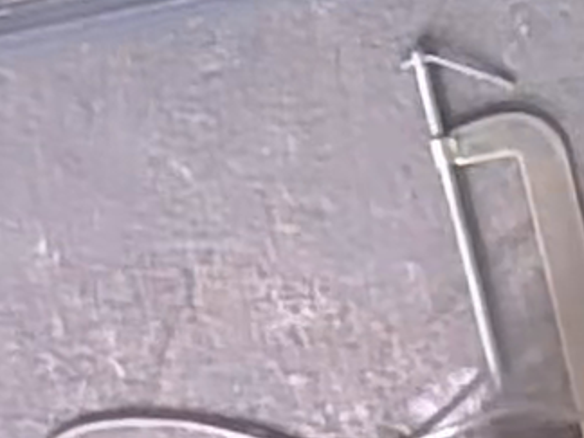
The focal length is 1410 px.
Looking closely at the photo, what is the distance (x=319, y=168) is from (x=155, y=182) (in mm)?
150

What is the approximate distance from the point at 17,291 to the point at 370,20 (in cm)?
40.5

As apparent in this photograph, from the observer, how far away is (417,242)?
1.249 metres

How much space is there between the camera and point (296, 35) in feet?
4.140

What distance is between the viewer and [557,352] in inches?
48.38

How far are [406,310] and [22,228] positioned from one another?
0.357 m

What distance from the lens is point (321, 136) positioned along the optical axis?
125.9 centimetres

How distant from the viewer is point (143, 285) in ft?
4.201

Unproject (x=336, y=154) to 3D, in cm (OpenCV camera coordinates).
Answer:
(3.9, -5.8, 125.8)

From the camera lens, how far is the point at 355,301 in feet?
4.131

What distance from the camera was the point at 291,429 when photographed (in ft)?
4.136

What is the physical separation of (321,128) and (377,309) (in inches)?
6.59

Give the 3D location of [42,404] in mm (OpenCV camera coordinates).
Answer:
(-226, 168, 1280)

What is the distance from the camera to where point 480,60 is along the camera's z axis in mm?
1233

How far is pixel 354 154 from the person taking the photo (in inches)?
49.49

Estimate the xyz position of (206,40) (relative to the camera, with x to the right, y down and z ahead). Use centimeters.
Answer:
(-7.8, -16.2, 127.0)

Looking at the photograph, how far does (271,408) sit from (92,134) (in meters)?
0.296

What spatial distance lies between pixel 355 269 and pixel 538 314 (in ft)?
0.532
